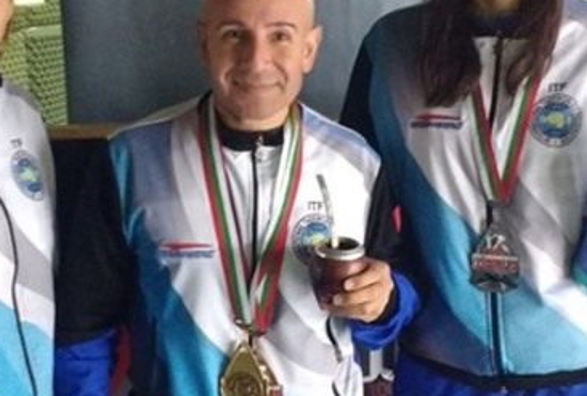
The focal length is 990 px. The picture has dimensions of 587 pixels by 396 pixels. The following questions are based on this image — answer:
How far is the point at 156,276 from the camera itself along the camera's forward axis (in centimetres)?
180

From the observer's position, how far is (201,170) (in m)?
1.81

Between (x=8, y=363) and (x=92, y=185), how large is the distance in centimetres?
35

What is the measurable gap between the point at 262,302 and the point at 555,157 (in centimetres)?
65

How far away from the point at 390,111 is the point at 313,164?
0.98ft

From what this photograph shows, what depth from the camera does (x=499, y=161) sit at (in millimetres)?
1975

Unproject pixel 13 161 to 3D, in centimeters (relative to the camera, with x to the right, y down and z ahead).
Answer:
(-51, -7, 181)

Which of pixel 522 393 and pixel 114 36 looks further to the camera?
pixel 114 36

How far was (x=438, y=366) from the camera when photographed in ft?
6.73

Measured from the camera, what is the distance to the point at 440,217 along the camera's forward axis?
1.98m

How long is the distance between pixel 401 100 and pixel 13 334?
891 mm

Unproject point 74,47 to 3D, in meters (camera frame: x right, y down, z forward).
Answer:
(-0.59, -0.41, 2.67)

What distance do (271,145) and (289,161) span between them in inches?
1.7

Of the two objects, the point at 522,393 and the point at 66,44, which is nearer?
the point at 522,393

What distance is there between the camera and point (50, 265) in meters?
1.84

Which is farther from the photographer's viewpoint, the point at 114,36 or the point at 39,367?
the point at 114,36

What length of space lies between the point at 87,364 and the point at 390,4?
4.68ft

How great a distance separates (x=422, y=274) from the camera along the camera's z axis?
2.05m

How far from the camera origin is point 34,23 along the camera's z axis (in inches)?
103

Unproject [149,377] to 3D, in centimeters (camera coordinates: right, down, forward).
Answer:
(-26, 33, 183)

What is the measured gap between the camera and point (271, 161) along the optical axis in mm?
1797
